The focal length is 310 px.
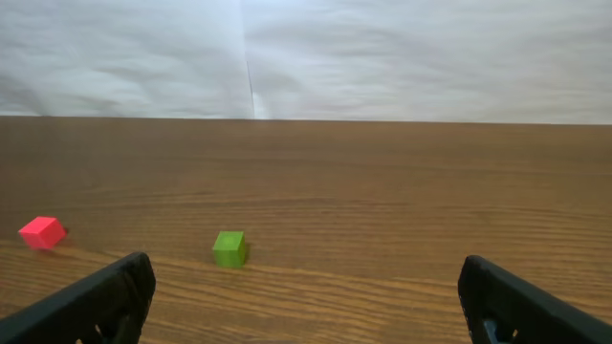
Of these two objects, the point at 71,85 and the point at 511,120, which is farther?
the point at 71,85

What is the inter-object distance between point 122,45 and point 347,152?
1.667 feet

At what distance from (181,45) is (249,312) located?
541 mm

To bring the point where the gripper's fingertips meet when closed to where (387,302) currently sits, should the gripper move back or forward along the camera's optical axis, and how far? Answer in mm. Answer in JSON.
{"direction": "forward", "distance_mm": 185}

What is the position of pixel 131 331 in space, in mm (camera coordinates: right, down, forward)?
(-49, 44, 87)

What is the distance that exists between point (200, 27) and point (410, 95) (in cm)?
41.8

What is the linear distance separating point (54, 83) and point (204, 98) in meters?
0.363

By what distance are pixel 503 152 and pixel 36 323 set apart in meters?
0.585

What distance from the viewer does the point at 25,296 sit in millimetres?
309

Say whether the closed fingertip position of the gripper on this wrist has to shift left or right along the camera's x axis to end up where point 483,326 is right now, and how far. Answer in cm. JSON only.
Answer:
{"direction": "right", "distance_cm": 5.0}

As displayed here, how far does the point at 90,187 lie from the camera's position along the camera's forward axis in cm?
47.6

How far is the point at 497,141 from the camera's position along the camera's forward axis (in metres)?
0.534

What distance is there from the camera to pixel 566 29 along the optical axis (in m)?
0.499

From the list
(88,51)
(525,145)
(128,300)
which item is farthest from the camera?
(88,51)

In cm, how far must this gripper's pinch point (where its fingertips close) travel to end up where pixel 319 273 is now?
22.8

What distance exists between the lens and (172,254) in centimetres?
34.9

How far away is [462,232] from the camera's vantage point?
13.98 inches

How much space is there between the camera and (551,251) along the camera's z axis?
0.325m

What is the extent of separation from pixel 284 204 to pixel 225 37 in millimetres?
366

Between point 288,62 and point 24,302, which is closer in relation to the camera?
point 24,302

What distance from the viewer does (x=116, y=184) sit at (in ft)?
1.576

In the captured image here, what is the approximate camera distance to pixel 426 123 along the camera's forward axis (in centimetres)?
61.4

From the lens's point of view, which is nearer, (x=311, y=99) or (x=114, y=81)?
(x=311, y=99)

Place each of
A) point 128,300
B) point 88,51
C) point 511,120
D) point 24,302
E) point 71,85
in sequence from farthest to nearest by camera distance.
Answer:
point 71,85
point 88,51
point 511,120
point 24,302
point 128,300

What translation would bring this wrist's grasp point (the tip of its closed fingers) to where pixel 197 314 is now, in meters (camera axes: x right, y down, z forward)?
(-0.097, 0.095, 0.181)

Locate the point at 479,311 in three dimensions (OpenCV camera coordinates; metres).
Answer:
(0.049, 0.038, 0.087)

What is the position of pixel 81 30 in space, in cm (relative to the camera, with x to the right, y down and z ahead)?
(-45.2, -29.5, 63.0)
